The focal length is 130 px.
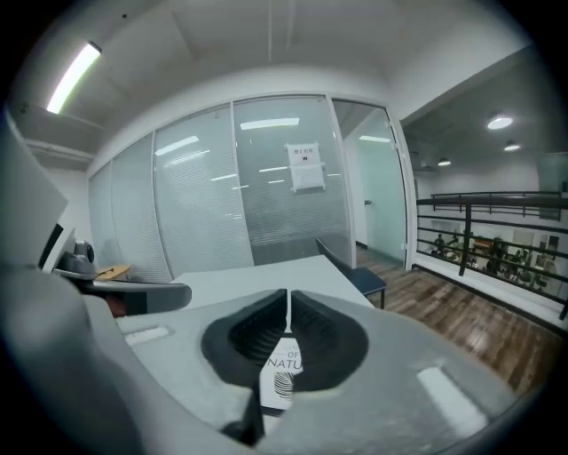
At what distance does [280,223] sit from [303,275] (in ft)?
2.920

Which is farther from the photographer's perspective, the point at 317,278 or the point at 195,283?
the point at 195,283

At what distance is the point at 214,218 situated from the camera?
146.8 cm

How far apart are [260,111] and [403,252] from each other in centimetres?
303.2

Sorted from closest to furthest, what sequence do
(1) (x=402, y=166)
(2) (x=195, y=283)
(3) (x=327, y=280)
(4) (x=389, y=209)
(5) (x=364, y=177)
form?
(3) (x=327, y=280), (2) (x=195, y=283), (1) (x=402, y=166), (4) (x=389, y=209), (5) (x=364, y=177)

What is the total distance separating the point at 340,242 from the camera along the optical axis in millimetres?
1606

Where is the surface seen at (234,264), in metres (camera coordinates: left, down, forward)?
(0.622, 0.490, 1.538)

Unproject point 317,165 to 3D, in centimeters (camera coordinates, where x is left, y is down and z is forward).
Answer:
(-36.3, -67.8, 147.8)

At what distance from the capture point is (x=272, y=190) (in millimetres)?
1479

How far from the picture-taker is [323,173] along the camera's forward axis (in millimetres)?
1501

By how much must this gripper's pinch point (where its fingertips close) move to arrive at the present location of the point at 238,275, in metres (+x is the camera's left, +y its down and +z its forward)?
(0.287, 0.266, 0.666)

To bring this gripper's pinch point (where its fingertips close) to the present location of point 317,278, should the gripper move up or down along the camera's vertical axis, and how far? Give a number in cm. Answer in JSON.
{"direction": "down", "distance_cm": 21.8}

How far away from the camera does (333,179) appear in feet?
4.987

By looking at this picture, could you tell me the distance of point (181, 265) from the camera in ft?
4.907

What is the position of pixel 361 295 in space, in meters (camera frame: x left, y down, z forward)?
(-0.287, 0.272, 0.438)

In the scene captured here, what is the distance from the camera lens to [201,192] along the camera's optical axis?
142.7 cm

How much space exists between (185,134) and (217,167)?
72.3cm

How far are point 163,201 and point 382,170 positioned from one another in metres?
3.427

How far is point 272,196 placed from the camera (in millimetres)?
1486

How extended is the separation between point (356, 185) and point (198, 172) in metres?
3.037

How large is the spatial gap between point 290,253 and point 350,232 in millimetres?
790

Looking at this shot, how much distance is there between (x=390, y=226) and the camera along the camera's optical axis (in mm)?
2105

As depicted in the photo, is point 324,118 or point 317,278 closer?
point 317,278

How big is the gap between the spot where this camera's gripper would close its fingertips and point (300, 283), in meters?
0.557

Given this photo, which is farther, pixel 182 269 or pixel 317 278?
pixel 182 269

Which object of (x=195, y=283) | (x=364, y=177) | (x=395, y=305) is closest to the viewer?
(x=195, y=283)

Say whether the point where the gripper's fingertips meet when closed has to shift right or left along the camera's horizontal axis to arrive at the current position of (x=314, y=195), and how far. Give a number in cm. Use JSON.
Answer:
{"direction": "right", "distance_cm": 33.6}
